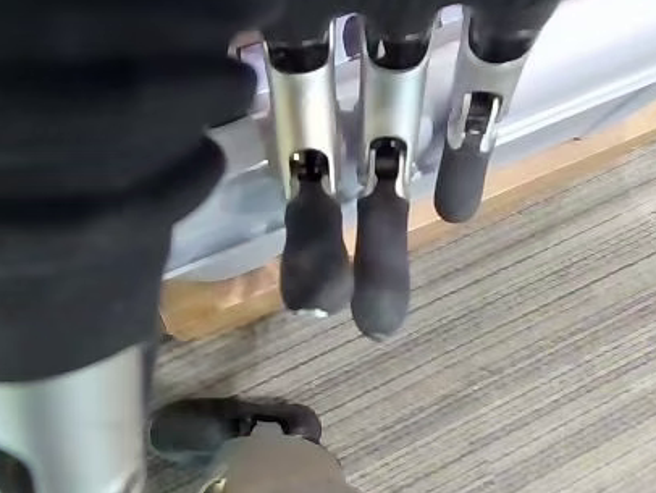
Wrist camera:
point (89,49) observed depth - 6.1 centimetres
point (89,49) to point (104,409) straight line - 5.1 centimetres
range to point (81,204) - 6.4 centimetres
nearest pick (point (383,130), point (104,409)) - Point (104,409)
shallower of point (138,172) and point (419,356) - Point (138,172)
